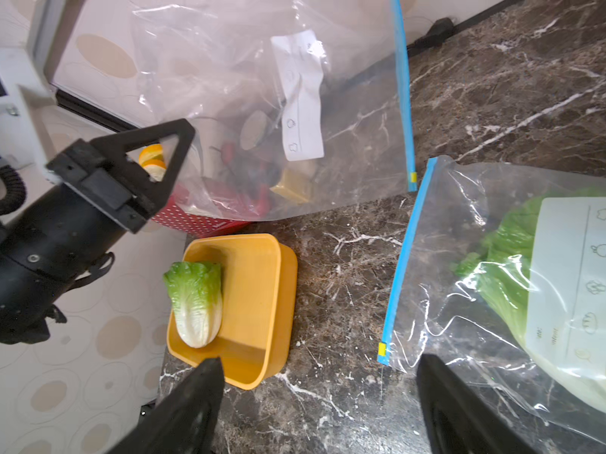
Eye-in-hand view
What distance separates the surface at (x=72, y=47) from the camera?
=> About 57.2 centimeters.
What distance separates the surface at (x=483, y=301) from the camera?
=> About 25.3 centimeters.
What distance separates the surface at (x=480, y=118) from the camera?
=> About 35.4 centimeters.
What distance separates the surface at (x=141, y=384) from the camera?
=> About 77.0 centimeters.
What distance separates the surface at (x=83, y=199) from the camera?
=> About 20.3 centimeters.
